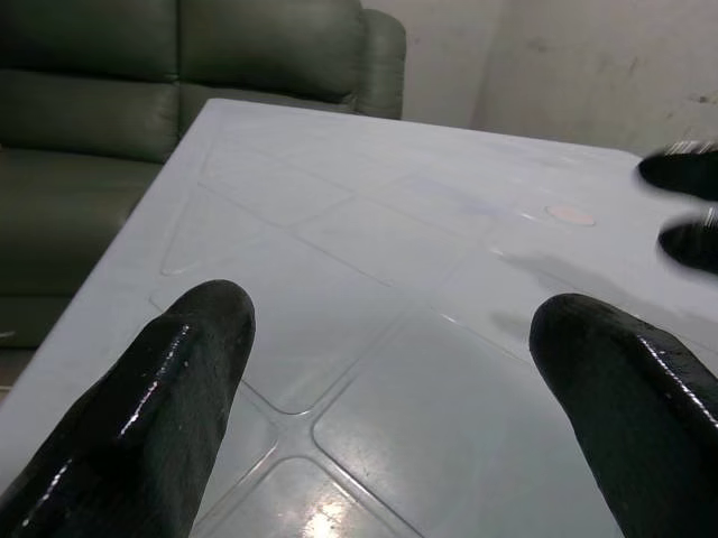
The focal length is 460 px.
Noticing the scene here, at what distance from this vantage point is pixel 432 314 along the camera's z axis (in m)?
0.249

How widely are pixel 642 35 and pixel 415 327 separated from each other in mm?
1044

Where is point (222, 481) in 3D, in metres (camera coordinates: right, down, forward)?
(-0.045, 0.068, 0.143)

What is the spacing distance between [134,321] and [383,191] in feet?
0.880

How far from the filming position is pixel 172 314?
8.0 centimetres

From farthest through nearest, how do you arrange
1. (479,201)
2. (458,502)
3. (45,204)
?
(45,204)
(479,201)
(458,502)

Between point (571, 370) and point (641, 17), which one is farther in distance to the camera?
point (641, 17)

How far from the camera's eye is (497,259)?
327 mm

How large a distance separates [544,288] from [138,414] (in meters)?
0.281

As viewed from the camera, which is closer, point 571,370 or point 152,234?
point 571,370

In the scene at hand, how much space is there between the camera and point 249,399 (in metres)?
0.175

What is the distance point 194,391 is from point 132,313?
6.40 inches

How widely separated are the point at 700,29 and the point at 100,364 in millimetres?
1101

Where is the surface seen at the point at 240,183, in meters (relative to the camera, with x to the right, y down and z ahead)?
(-0.106, -0.071, 0.387)

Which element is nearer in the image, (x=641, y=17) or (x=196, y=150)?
(x=196, y=150)

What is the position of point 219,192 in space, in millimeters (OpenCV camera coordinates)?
(-116, -59, 361)

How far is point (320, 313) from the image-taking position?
0.234 metres

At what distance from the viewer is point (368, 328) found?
0.229m

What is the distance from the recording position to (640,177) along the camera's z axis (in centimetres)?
21.9

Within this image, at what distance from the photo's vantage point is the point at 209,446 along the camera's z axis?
77mm

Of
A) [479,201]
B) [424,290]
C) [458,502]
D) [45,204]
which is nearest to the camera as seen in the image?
[458,502]

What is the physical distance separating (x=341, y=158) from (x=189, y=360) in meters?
0.452

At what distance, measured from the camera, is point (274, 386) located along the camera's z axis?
183mm
